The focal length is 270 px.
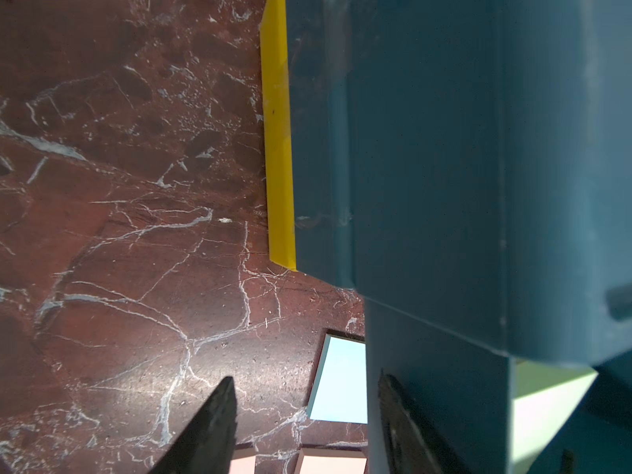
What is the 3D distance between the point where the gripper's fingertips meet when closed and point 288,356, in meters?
0.18

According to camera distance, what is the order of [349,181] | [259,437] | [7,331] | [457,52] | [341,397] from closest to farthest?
1. [457,52]
2. [349,181]
3. [7,331]
4. [259,437]
5. [341,397]

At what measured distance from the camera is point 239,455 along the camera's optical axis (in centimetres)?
24.0

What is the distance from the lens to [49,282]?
0.19m

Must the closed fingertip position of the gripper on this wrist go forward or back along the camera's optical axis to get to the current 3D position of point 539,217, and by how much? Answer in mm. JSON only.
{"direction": "back", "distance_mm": 43}

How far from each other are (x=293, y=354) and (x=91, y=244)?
19.7 centimetres

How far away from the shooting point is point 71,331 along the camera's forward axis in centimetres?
19.5

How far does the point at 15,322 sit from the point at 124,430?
11.1cm

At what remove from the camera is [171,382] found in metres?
0.22

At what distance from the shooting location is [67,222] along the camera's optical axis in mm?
193

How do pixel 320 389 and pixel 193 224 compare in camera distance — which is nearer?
pixel 193 224

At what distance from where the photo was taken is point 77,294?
0.20 metres

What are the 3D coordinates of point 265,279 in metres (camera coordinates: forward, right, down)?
(0.255, -0.049, 0.038)

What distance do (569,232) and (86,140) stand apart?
10.92 inches

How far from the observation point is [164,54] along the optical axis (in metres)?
0.22

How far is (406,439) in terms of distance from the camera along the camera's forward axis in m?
0.07

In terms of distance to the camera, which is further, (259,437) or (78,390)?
(259,437)

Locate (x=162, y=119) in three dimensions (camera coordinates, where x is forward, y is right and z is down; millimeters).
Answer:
(219, -129, -93)

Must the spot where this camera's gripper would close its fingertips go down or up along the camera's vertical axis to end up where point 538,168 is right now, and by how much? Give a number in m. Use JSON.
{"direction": "up", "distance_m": 0.062}

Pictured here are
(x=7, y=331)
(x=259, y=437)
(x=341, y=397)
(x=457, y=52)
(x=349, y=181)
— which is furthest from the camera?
(x=341, y=397)

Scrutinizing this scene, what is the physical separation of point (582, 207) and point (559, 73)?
24 millimetres

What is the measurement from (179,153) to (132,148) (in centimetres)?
3.5

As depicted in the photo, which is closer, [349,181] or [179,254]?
[349,181]

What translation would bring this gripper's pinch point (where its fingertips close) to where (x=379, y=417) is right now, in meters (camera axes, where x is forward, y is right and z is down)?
(0.011, 0.028, 0.017)

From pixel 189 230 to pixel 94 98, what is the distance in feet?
0.39

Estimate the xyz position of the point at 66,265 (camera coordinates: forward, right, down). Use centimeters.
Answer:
(19.3, -18.8, 2.0)

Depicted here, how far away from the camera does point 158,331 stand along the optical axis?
0.22m
